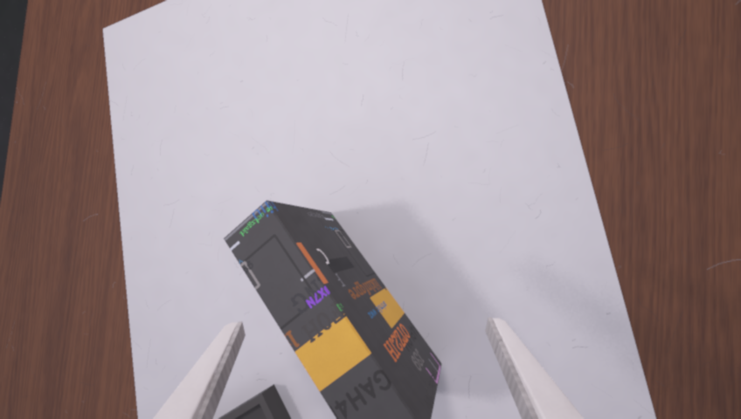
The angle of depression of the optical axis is 74 deg.
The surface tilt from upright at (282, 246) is 90 deg.
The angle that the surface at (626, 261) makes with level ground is 0 deg.
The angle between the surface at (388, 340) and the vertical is 0 deg.
